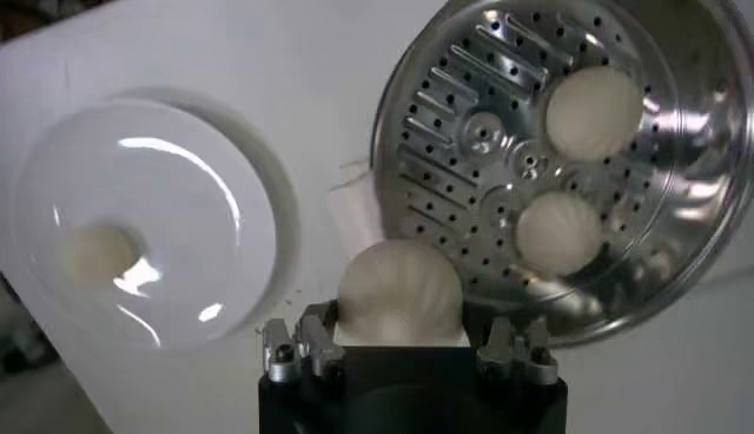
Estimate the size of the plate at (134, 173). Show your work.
Actual span ≈ 32.4 cm
Edges: (44, 137), (247, 313)
Apparent span = √((247 - 44)² + (313 - 137)²) = 269 px
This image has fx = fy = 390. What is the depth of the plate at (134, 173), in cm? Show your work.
Distance = focal length × actual span / apparent span = 390 × 32.4 / 269 = 47.0 cm
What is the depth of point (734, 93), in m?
0.293
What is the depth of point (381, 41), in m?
0.457
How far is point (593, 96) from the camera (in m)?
0.311
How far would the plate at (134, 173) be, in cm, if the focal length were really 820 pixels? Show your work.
Distance = focal length × actual span / apparent span = 820 × 32.4 / 269 = 98.8 cm
